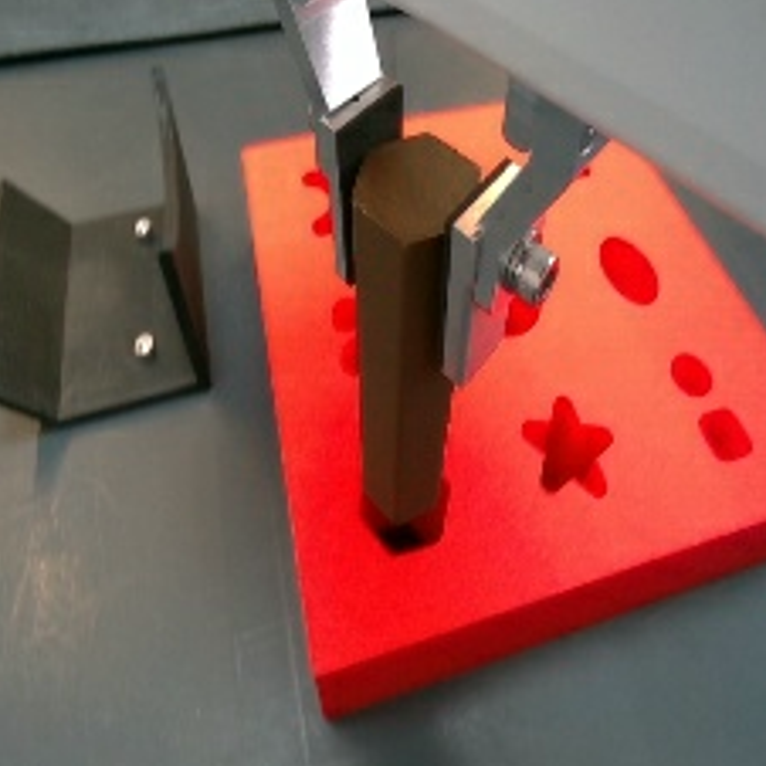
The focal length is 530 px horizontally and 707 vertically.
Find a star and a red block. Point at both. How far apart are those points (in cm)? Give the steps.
Star: pixel (574, 452), depth ≈ 23.0 cm
Red block: pixel (642, 438), depth ≈ 21.9 cm
Difference across the image ≈ 2.5 cm
Depth difference = 23.0 − 21.9 = 1.1 cm
Straight-line distance = √(difference across the image² + depth difference²) = √(2.5² + 1.1²) = 2.7 cm
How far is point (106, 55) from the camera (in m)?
0.430
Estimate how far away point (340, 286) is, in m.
0.253
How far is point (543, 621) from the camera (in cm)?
20.7
